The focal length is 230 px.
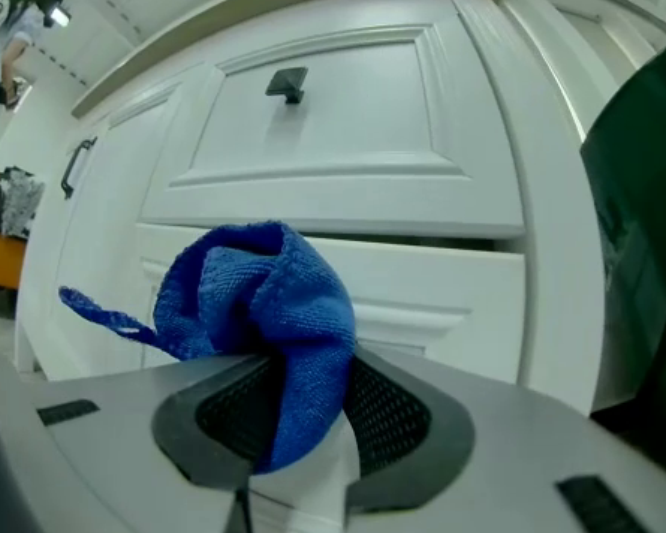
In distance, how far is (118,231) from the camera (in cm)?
17.8

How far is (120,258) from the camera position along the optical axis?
0.550 feet

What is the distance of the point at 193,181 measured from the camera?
15.7cm

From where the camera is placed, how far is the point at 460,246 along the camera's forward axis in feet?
0.383

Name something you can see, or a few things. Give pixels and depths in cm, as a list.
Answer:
- blue cloth [261,295]: 8.7 cm

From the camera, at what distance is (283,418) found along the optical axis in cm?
9.2

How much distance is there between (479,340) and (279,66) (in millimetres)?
269

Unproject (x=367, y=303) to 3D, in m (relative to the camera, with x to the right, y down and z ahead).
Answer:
(0.017, 0.019, 0.115)

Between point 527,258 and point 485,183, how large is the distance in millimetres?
47

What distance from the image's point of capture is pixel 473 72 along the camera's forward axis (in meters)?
0.116

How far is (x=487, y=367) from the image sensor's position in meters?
0.098

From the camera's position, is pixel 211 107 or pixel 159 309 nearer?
pixel 159 309

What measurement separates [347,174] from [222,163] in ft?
0.351

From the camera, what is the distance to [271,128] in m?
0.155

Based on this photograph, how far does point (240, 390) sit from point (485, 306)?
11.3 centimetres

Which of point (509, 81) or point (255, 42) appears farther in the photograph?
point (255, 42)

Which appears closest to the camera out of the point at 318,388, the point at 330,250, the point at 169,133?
the point at 318,388

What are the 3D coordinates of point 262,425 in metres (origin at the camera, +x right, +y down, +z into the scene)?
(-0.028, 0.068, 0.085)
